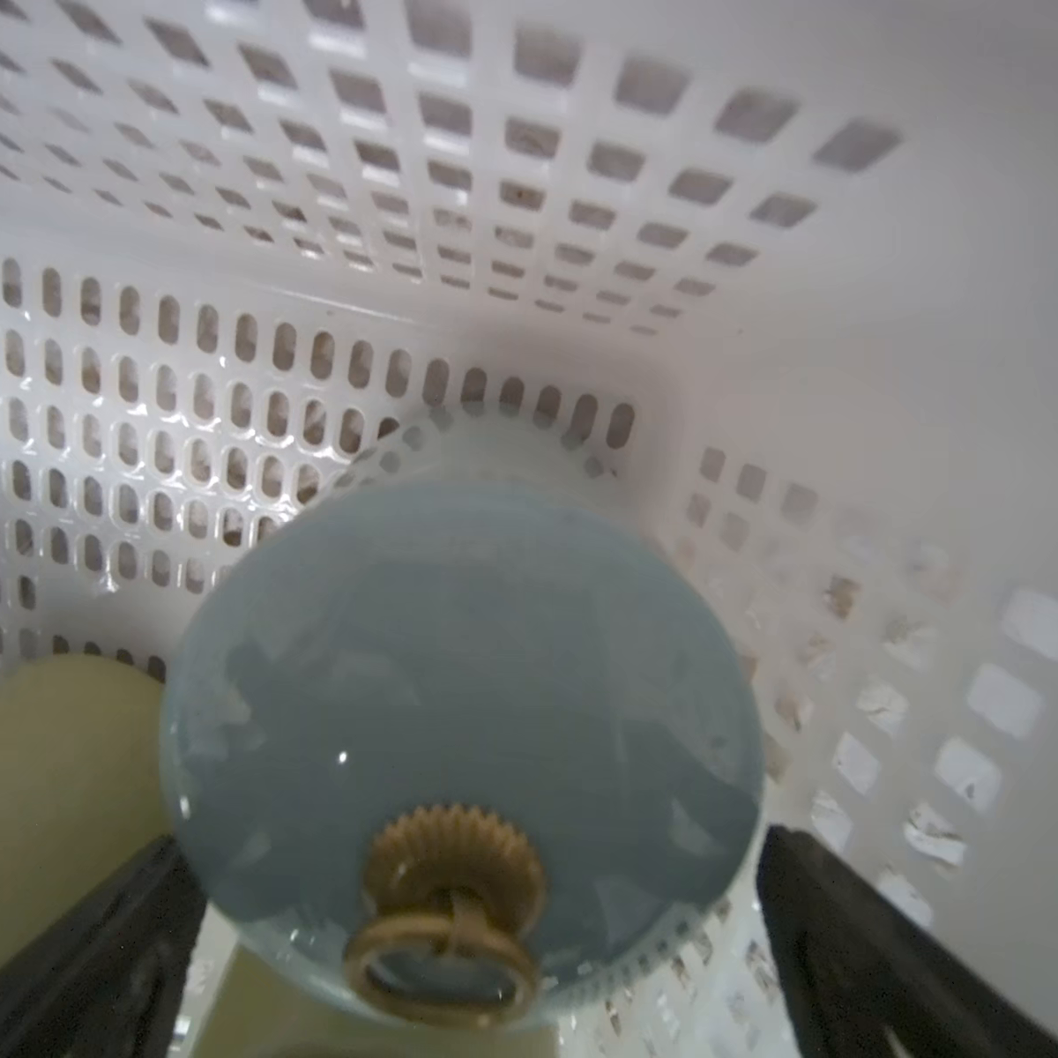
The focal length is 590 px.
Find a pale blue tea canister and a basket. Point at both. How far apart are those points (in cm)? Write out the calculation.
Pale blue tea canister: at (465, 740), depth ≈ 6.8 cm
Basket: at (189, 248), depth ≈ 13.5 cm
Gap across the image ≈ 10.4 cm
Depth gap = 13.5 - 6.8 = 6.7 cm
Distance = √(gap across the image² + depth gap²) = √(10.4² + 6.7²) = 12.4 cm
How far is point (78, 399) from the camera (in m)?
0.151
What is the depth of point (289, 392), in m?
0.149
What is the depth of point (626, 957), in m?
0.079
